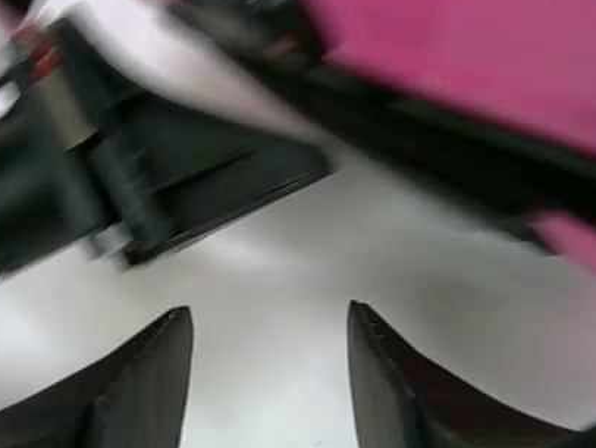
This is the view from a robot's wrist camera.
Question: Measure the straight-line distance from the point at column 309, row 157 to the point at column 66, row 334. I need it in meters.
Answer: About 0.270 meters

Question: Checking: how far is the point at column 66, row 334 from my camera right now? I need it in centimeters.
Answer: About 41.4 centimeters

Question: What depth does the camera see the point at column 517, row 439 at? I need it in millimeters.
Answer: About 67 millimeters

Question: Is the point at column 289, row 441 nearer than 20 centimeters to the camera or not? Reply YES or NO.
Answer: NO

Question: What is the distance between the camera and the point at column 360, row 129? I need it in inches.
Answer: About 8.3 inches

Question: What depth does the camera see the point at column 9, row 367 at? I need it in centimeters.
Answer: About 42.7 centimeters

